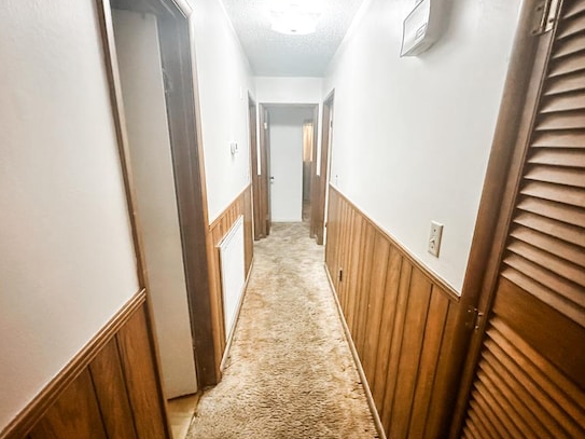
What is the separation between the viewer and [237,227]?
2277 millimetres

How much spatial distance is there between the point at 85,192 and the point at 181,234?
0.84 meters

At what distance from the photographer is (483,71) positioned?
0.72 meters

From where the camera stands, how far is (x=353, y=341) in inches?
76.4

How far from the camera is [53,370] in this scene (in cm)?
51

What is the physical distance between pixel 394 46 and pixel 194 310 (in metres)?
1.69

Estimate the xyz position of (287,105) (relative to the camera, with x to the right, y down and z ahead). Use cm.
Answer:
(-8, -165, 400)

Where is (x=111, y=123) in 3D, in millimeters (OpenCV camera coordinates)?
(-446, -235, 676)

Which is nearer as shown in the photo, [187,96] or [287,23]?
[187,96]

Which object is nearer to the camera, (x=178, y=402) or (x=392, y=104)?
(x=392, y=104)

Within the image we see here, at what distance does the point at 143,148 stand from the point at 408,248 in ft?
4.16

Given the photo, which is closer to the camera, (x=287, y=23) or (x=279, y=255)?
(x=287, y=23)

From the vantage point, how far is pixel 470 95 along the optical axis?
30.3 inches

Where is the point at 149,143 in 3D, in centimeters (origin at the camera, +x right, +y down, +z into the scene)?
(-67, -35, 128)

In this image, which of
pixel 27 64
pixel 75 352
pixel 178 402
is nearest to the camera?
pixel 27 64

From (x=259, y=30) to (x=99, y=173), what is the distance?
7.40 ft

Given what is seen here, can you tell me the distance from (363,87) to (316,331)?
1.85m

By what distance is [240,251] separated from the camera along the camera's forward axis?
7.81 feet

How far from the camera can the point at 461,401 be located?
800 millimetres

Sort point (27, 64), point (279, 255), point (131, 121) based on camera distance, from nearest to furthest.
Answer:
1. point (27, 64)
2. point (131, 121)
3. point (279, 255)

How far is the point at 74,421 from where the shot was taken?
56 cm

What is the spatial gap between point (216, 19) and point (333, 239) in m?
2.07

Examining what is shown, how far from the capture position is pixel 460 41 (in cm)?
82
